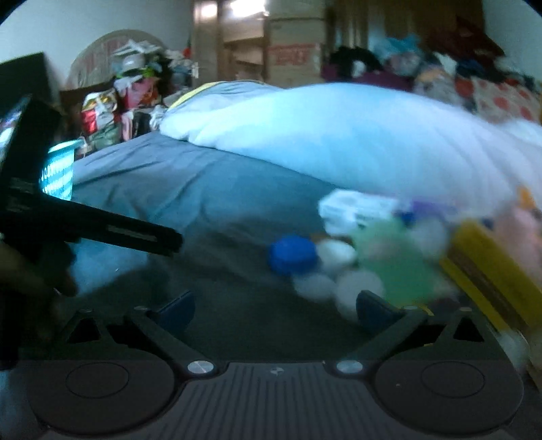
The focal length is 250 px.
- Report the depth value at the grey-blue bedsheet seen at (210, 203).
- Roughly 36.1 centimeters.
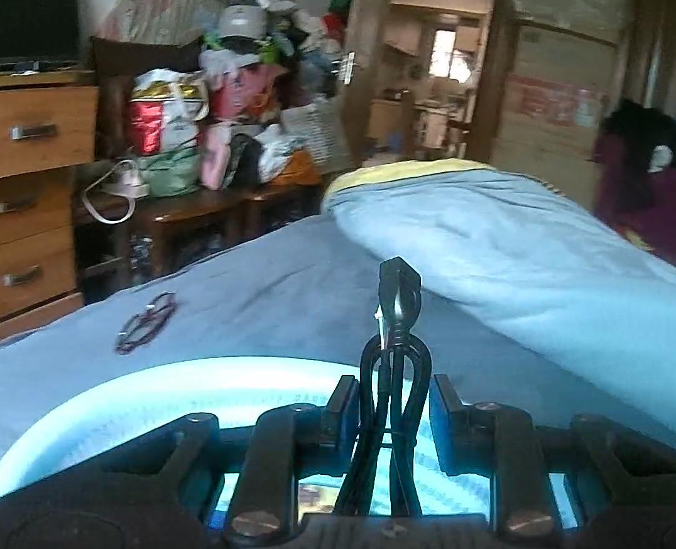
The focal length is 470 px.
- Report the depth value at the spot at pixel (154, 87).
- Roughly 146.4 centimeters.
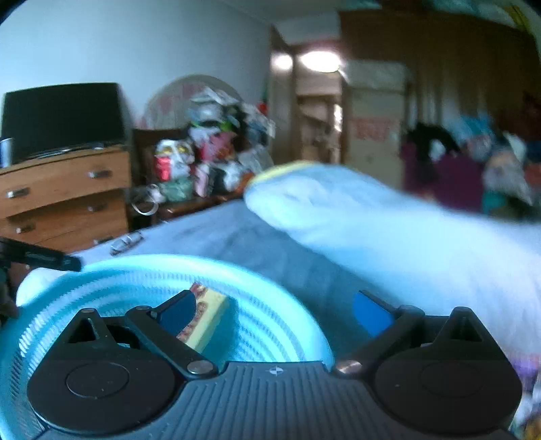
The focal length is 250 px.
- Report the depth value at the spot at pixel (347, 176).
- Roughly 97.7 centimeters.
